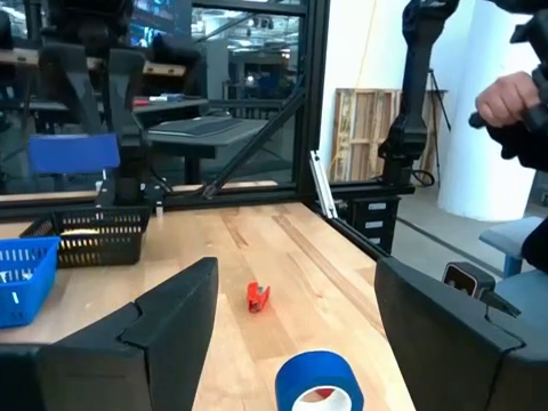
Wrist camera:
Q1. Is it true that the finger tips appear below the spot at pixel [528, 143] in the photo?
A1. yes

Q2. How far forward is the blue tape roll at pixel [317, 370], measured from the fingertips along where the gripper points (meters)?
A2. 0.112 m

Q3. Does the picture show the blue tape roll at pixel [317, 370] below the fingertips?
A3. yes

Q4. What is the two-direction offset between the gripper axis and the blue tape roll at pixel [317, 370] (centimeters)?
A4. right: 3.0 cm and down: 14.4 cm

